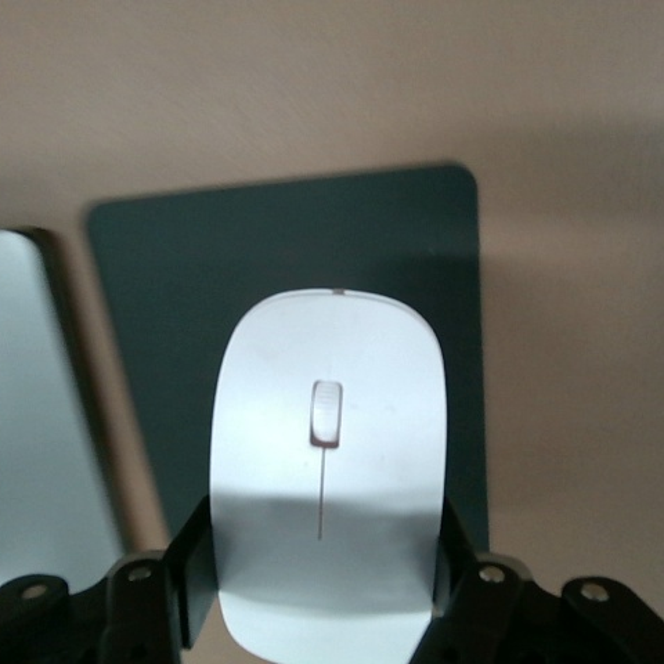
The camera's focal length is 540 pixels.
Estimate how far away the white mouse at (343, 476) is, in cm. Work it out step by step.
Real size ~ 5.4 cm
Endpoints: (210, 476), (443, 476)
Size in pixels = 443 - 210 = 233 px
Distance = focal length * real size / size in pixels = 540 * 5.4 / 233 = 12.5 cm
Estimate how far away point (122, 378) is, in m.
0.246
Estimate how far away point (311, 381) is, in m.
0.122
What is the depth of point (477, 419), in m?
0.231
